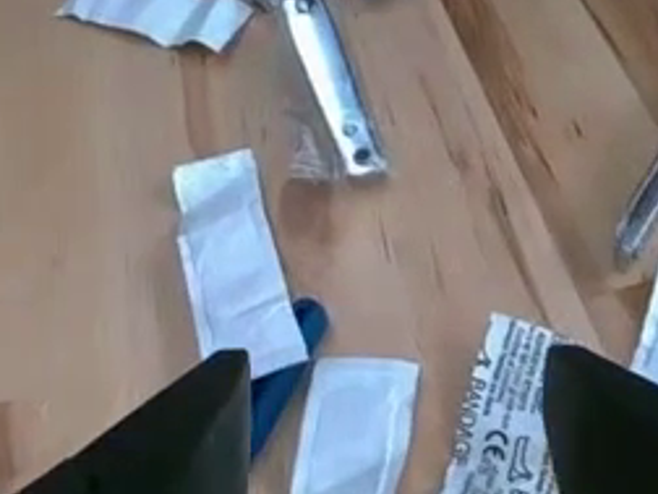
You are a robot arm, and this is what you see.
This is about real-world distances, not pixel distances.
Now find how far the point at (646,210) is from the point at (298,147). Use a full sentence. The point at (646,210) lies at a distance from the point at (298,147) of about 4.3 inches.
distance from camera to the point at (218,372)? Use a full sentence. The distance between the lens and the point at (218,372) is 3.8 inches.
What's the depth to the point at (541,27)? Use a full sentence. From the viewpoint of this photo, the point at (541,27) is 11.3 inches away.
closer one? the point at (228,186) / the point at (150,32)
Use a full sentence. When the point at (228,186) and the point at (150,32) are compared by distance to the camera, the closer is the point at (228,186).
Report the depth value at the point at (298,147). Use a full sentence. Seen from the camera, the point at (298,147) lies at a depth of 11.0 inches.
